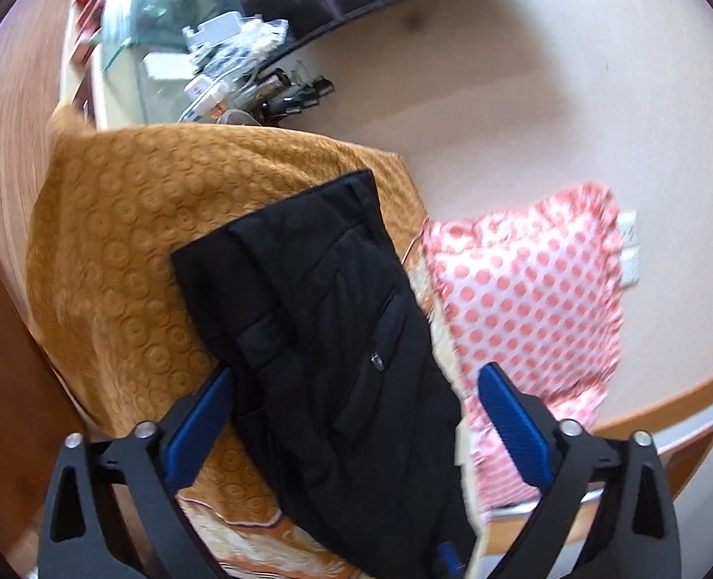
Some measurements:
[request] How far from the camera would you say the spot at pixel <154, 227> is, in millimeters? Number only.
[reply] 92
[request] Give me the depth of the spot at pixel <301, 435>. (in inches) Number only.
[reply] 4.5
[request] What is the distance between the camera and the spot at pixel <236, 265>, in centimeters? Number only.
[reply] 10.9
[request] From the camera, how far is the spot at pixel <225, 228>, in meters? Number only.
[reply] 0.109
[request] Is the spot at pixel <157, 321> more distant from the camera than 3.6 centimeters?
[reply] Yes.
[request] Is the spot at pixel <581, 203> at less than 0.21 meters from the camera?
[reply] No.
